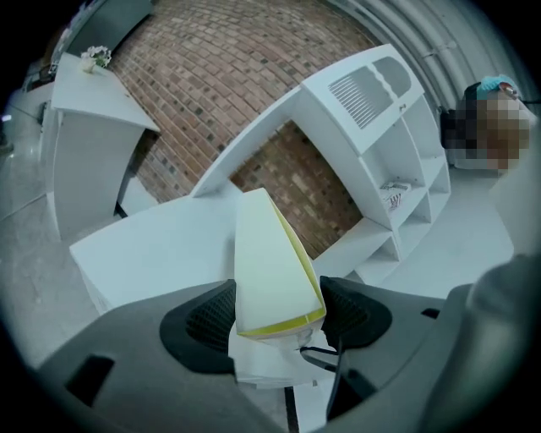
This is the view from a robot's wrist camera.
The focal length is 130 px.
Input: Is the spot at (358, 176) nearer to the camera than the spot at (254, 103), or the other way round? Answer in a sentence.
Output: I'd say the spot at (358, 176).
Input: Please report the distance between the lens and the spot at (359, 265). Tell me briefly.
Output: About 72.9cm from the camera.
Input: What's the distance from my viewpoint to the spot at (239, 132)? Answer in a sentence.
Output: I'd estimate 58.0cm.
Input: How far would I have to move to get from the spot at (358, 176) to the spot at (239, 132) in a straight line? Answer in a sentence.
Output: I get 59.9cm.
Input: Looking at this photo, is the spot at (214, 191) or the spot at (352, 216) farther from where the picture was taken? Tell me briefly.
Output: Farther: the spot at (352, 216)
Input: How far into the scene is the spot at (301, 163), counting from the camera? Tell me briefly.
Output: Maybe 64.5cm.
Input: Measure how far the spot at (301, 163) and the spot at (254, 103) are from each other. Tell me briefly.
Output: approx 40.7cm
